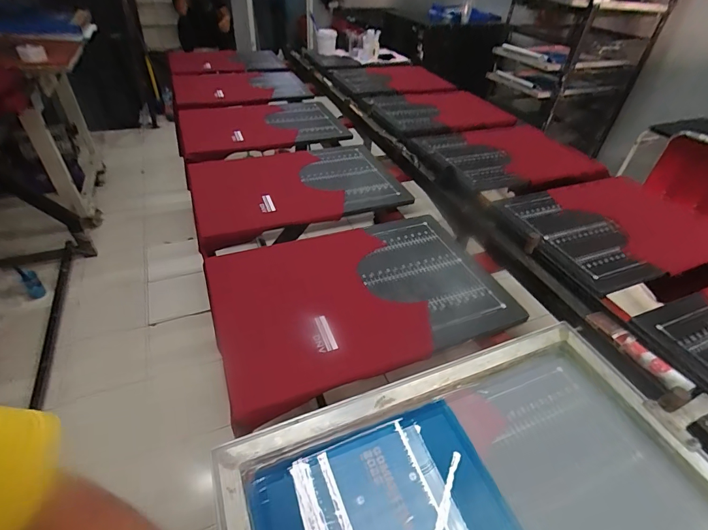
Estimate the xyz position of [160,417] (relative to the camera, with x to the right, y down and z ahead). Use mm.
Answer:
(-804, 635, 1550)

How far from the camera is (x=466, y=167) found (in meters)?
1.277

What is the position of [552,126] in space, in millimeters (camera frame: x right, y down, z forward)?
(1257, -876, 2361)

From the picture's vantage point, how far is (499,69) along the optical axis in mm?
2214

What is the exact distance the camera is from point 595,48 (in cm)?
194.5

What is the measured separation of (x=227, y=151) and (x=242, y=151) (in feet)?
0.160

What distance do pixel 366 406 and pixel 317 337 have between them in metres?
0.171

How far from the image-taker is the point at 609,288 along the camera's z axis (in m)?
0.854

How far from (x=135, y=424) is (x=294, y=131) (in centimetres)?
135.8

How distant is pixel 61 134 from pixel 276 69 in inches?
48.78

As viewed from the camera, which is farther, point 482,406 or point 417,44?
point 417,44

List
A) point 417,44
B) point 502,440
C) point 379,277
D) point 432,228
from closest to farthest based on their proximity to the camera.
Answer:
1. point 502,440
2. point 379,277
3. point 432,228
4. point 417,44

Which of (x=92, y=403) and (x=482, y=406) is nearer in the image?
(x=482, y=406)

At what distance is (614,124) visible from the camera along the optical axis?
216.3 centimetres

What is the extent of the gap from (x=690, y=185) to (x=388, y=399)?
181.0cm

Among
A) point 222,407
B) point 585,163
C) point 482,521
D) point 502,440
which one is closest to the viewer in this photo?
point 482,521

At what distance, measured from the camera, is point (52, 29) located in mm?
1576

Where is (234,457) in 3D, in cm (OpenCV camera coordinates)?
(-16.3, 26.3, 50.7)

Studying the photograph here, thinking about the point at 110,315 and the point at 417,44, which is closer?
the point at 110,315

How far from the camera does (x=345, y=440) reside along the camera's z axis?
22.03 inches

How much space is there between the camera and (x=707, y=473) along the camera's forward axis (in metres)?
0.525

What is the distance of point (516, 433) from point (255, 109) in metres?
1.457

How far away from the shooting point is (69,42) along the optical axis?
5.173 feet
